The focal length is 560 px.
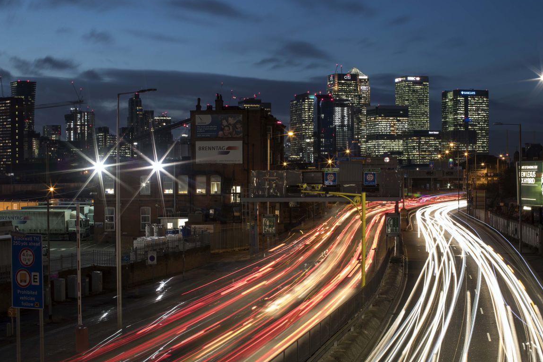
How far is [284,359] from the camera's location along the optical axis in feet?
50.9

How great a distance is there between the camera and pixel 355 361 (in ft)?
63.9

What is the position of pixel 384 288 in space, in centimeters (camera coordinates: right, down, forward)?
(659, 629, 3265)

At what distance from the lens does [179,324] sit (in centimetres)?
2527

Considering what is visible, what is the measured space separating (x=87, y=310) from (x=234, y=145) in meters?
43.3

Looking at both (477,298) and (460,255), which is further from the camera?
(460,255)

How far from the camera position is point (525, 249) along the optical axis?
49870 mm

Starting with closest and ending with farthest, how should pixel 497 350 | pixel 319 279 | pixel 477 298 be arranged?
1. pixel 497 350
2. pixel 477 298
3. pixel 319 279

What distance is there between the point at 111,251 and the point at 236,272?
8.94 m

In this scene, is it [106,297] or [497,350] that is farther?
[106,297]

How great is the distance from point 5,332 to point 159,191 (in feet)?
139

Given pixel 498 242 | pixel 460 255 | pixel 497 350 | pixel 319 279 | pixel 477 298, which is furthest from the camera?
pixel 498 242

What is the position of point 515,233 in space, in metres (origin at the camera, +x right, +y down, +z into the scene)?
(25.30, 5.47, 57.54)

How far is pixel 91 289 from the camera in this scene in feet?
109

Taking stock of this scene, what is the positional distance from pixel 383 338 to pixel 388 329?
5.21 ft

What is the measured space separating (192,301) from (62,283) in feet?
22.8

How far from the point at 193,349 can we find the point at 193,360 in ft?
5.09

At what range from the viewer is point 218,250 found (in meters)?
51.5

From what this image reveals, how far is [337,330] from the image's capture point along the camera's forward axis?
21066mm

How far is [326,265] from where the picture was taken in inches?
1692

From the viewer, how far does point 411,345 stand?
21.6 metres

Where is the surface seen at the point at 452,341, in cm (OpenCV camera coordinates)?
(718, 640, 2215)

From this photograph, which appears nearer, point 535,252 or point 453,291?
point 453,291
